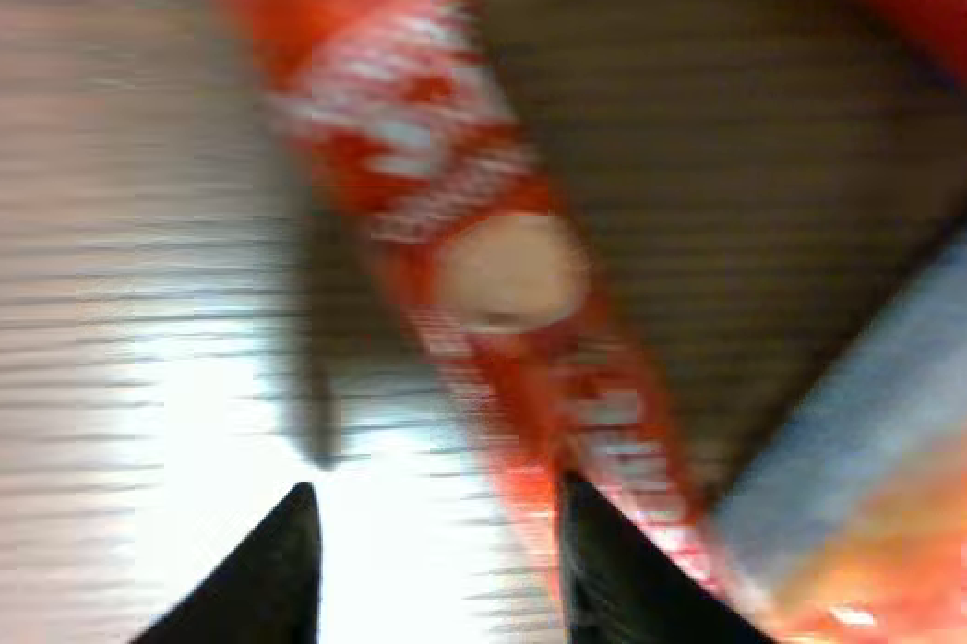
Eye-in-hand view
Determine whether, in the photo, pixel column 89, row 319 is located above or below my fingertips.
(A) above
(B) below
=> (A)
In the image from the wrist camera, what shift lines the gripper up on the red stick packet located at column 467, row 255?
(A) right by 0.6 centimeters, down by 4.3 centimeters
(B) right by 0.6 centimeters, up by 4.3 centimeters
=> (B)
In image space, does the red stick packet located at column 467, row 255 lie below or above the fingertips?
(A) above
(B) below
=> (A)
